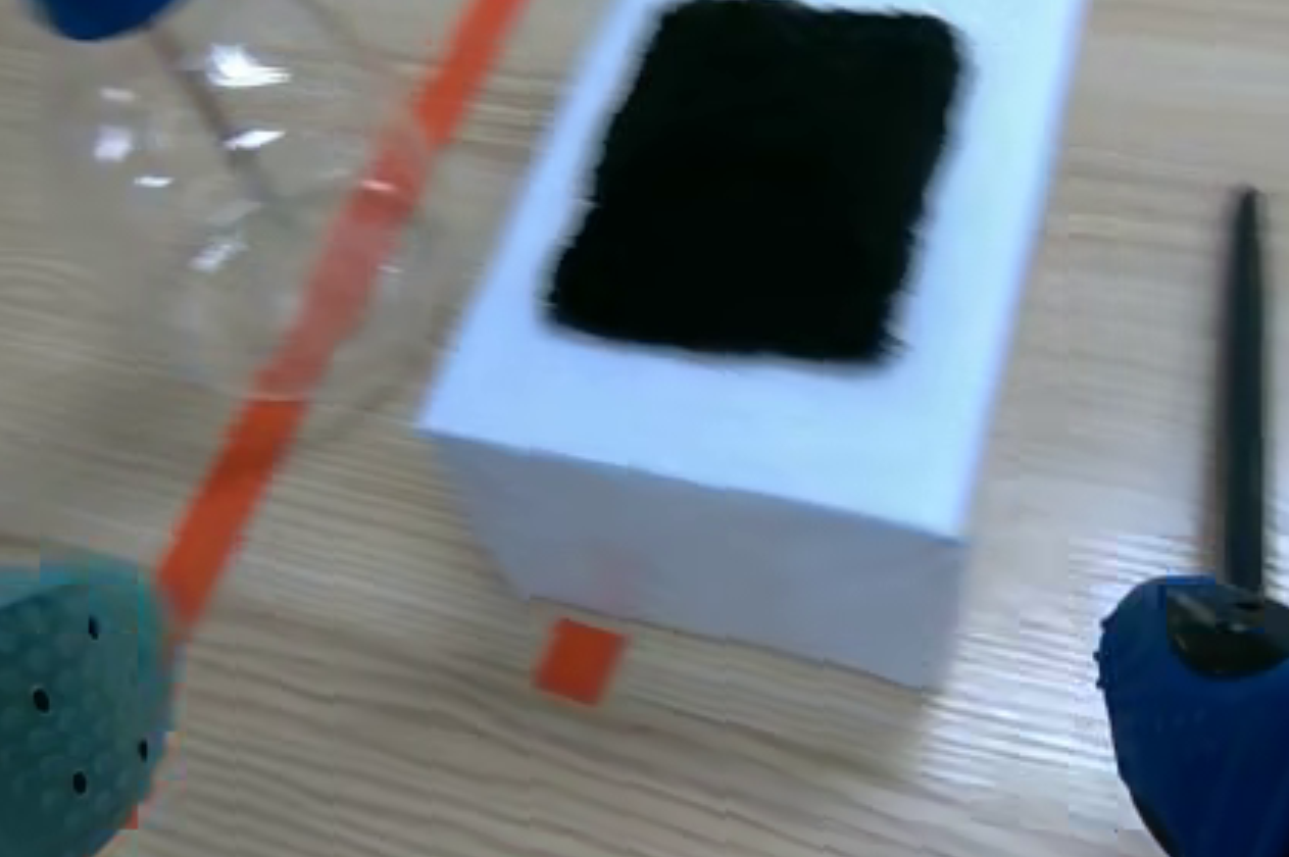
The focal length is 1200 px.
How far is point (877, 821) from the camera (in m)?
0.275
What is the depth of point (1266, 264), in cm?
32.6
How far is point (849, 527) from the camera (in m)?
0.224
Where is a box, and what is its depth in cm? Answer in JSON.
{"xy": [776, 506], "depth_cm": 22.4}
